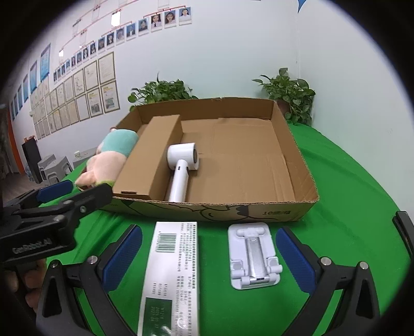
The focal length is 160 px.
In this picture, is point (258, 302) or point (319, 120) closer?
point (258, 302)

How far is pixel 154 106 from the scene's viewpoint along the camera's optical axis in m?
0.467

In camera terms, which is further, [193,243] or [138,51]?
[138,51]

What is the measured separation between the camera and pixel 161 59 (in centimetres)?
103.1

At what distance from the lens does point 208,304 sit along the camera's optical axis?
5.98 inches

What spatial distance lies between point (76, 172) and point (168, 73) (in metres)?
1.094

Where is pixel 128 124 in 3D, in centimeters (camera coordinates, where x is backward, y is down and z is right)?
(-43.5, -17.2, -25.0)

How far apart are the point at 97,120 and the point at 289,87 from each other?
1.901 m

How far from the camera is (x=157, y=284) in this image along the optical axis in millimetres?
144

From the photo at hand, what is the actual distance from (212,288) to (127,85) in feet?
5.354

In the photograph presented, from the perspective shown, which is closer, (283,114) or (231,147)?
(231,147)

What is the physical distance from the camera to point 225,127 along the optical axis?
17.53 inches

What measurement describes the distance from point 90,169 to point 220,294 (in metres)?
0.320

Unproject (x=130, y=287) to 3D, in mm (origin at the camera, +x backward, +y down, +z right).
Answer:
(-166, 156, -112)

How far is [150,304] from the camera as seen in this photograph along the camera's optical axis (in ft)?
0.398

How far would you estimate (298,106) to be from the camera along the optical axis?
83.9cm

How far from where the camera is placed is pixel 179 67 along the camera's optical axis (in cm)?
106.6
